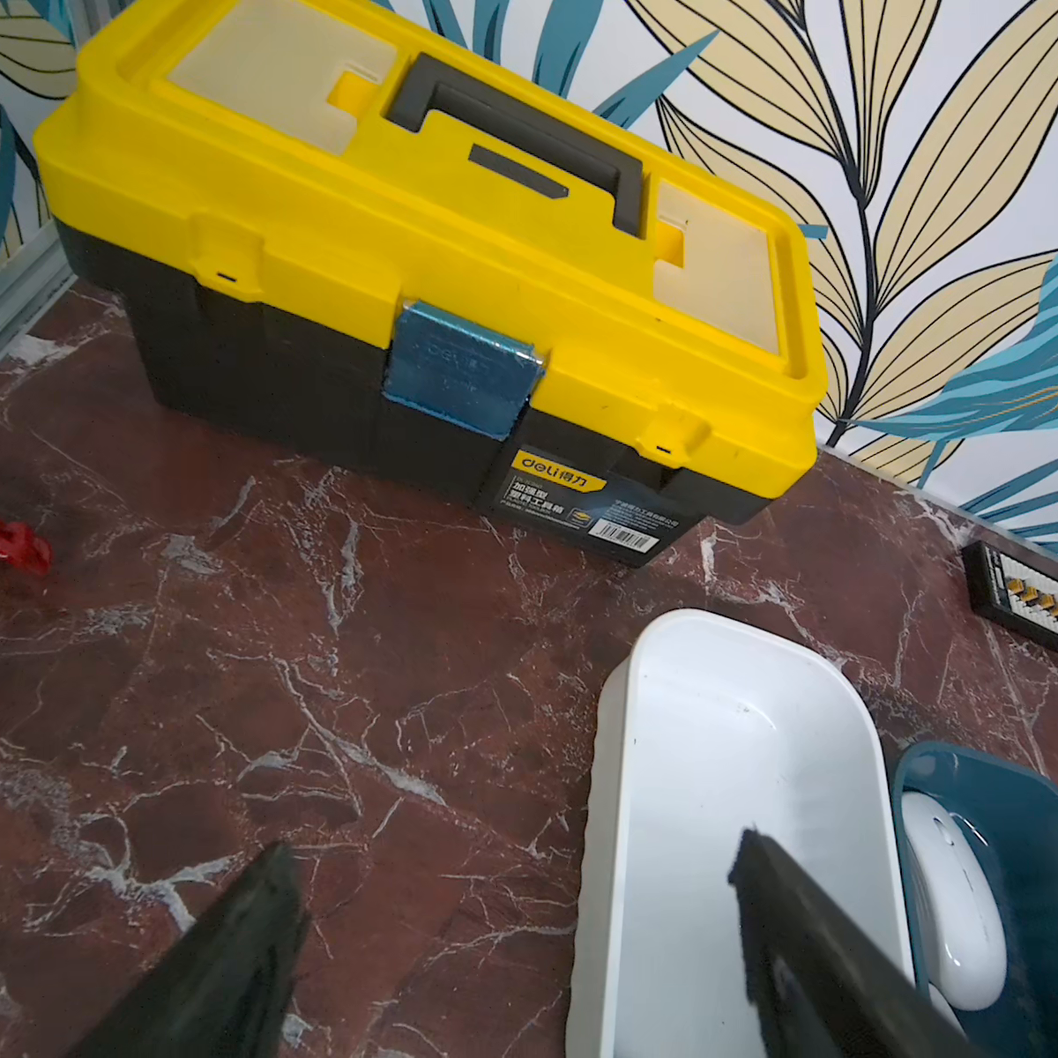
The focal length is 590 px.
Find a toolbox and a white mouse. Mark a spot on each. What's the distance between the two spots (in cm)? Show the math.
Toolbox: pixel (428, 280), depth ≈ 24.6 cm
White mouse: pixel (963, 935), depth ≈ 35.1 cm
Offset across the image ≈ 44.1 cm
Depth offset = 35.1 - 24.6 = 10.5 cm
Straight-line distance = √(offset across the image² + depth offset²) = √(44.1² + 10.5²) = 45.3 cm
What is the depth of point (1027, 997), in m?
0.374
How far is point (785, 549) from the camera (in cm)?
48.5
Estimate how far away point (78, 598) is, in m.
0.299
